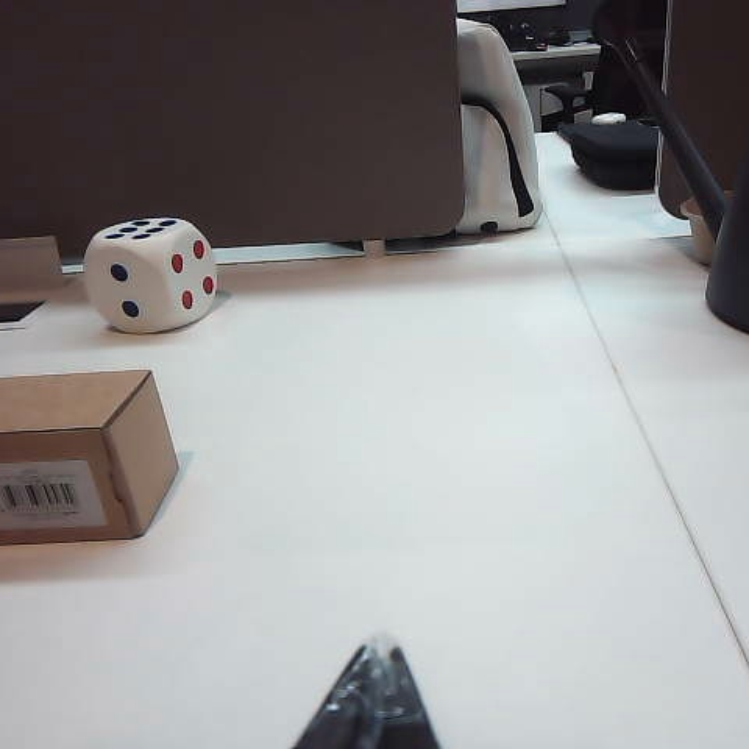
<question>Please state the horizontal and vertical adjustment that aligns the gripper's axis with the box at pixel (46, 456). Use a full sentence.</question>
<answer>The sideways and vertical offset from the gripper's axis to the box at pixel (46, 456) is 19 cm to the left and 13 cm down.</answer>
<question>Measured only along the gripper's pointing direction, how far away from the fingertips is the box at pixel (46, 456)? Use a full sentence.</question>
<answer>Counting only the direction the gripper points, the box at pixel (46, 456) is ahead of the jaw tips by 21 cm.</answer>
